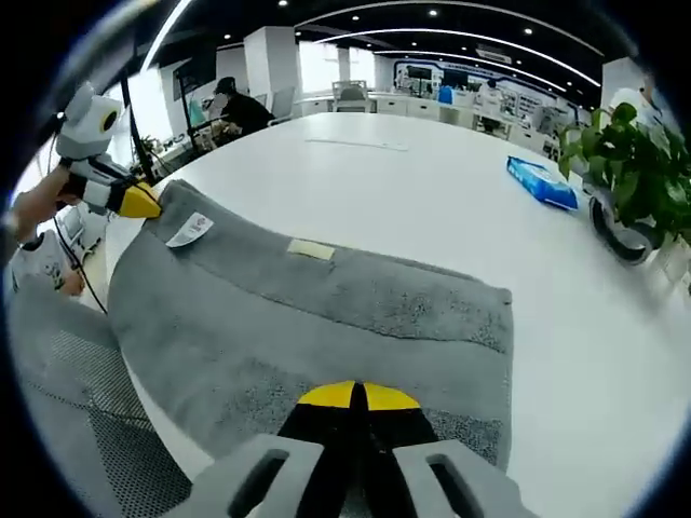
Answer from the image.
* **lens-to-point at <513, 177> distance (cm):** 36.5
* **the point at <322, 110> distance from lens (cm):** 248.4
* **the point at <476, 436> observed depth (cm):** 8.6
